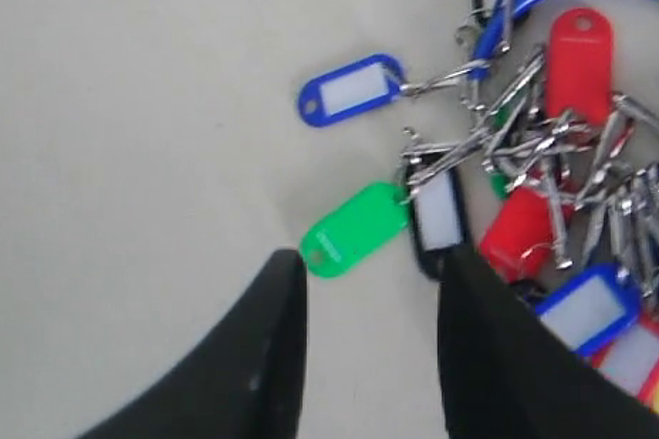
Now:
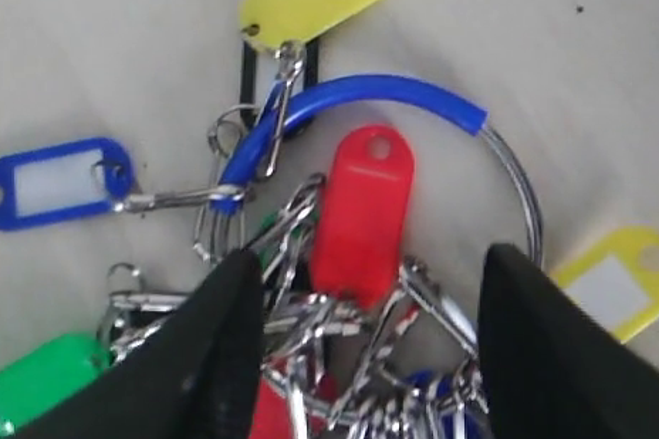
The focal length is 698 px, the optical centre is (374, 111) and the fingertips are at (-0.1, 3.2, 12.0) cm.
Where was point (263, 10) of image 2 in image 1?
out of view
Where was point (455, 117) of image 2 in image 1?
out of view
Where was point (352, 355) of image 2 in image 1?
[587, 160]
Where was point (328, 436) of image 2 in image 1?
[577, 220]
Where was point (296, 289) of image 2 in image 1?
[538, 120]
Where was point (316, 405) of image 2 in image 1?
[564, 196]
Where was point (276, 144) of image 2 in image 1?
[508, 29]
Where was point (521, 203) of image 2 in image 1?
out of view
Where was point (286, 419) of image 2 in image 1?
[544, 211]
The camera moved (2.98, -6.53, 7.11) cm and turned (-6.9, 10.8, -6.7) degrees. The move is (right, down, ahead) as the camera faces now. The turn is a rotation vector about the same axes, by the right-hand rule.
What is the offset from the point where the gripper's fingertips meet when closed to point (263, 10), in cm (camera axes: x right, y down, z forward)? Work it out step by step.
Same point in image 1: out of view, so can't triangulate
Depth by eye ≈ 18.6 cm
Right of the camera = (x − centre x) × depth ÷ focal length = (263 − 374) × 18.6 ÷ 698 = -3.0 cm
Down from the camera = (y − centre y) × depth ÷ focal length = (10 − 111) × 18.6 ÷ 698 = -2.7 cm
From the fingertips = (right, down, depth) − fingertips = (-3.0, -2.7, 18.6) − (-0.1, 3.2, 12.0) = (-2.9, -5.9, 6.6) cm
Between the fingers? no
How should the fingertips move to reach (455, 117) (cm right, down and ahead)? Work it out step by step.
Same point in image 1: out of view, so can't triangulate
Depth by eye ≈ 17.1 cm
Right of the camera = (x − centre x) × depth ÷ focal length = (455 − 374) × 17.1 ÷ 698 = 2.0 cm
Down from the camera = (y − centre y) × depth ÷ focal length = (117 − 111) × 17.1 ÷ 698 = 0.1 cm
From the fingertips = (right, down, depth) − fingertips = (2.0, 0.1, 17.1) − (-0.1, 3.2, 12.0) = (2.1, -3.1, 5.1) cm
Between the fingers? no
